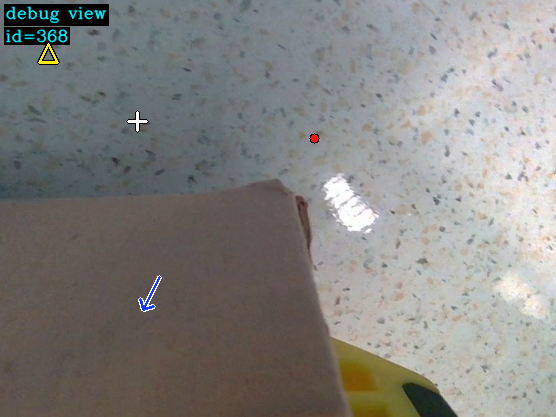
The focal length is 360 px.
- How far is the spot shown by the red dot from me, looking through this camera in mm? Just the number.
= 110
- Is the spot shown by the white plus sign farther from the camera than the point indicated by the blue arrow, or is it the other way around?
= spot shown by the white plus sign
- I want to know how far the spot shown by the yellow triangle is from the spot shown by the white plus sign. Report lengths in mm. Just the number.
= 25
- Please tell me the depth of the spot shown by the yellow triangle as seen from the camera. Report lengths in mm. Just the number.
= 87
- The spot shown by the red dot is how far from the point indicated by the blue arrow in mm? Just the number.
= 77
